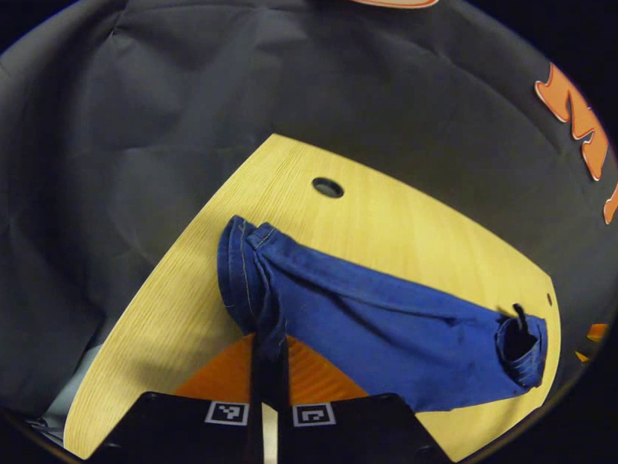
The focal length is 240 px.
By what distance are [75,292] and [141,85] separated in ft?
2.112

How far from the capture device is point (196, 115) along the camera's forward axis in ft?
1.188

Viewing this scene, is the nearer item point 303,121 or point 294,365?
point 294,365

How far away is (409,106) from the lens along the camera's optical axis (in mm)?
336

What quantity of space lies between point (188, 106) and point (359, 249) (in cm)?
40.4

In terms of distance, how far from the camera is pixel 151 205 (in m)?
0.458

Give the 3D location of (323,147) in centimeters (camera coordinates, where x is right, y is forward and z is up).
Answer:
(3.2, 44.0, 18.8)

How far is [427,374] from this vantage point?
173mm

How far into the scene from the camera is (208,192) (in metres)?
0.494

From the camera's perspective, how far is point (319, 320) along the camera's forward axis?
0.193 metres

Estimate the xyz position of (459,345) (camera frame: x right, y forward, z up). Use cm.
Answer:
(18.4, 20.8, -14.4)

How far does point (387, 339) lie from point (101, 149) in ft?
1.957

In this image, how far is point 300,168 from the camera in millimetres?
385

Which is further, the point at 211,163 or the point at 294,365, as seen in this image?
the point at 211,163

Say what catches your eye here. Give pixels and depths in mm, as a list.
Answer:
- jeans (391,325): 208 mm
- wooden bench (391,212): 389 mm

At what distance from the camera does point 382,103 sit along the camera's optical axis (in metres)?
0.345

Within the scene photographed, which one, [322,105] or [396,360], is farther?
[322,105]

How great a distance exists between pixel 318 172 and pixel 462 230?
0.352 m
